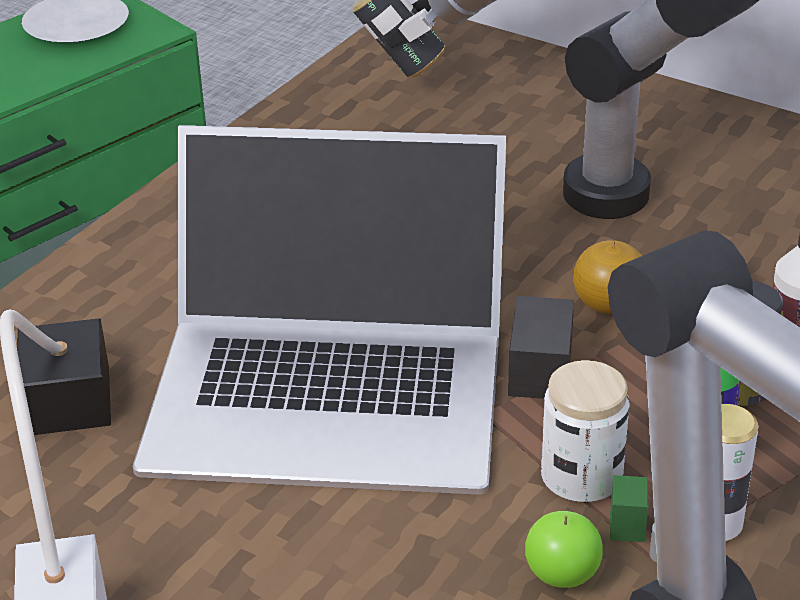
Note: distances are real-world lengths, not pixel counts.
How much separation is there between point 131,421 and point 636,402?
1.732ft

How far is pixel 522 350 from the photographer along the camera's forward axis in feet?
5.41

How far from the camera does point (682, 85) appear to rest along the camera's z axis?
7.208ft

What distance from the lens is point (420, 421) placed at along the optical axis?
1644 millimetres

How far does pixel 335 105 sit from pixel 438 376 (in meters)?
0.60

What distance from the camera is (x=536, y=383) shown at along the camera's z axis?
1671mm

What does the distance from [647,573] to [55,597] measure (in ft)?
1.77

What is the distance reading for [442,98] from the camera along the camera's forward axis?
218.2 centimetres

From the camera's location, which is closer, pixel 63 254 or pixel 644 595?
pixel 644 595

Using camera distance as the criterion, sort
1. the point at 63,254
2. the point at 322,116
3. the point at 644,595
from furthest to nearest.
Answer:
the point at 322,116
the point at 63,254
the point at 644,595

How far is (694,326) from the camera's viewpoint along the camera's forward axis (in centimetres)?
111.8

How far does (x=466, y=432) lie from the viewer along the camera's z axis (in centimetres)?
162.9

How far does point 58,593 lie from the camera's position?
1356mm

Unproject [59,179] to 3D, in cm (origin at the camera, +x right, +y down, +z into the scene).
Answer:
(-55.7, -19.7, 262.1)

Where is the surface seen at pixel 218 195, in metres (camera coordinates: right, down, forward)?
(-0.198, -0.114, 1.751)

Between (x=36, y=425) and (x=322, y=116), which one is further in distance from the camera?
(x=322, y=116)

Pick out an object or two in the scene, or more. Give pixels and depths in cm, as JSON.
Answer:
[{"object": "laptop", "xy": [333, 311], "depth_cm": 176.3}, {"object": "block", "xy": [629, 508], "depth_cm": 149.1}]

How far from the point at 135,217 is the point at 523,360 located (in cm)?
57.5
